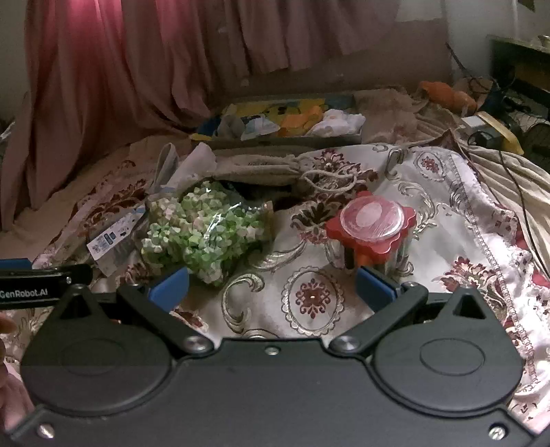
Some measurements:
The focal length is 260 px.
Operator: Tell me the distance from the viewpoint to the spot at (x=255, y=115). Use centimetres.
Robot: 63.8
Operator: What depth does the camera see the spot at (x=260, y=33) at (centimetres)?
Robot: 47.9
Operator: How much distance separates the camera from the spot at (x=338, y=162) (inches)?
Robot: 16.2
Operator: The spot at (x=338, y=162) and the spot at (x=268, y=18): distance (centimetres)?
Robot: 41.1
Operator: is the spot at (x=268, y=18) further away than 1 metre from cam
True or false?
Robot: False.
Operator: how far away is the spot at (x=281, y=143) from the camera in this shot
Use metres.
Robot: 0.463
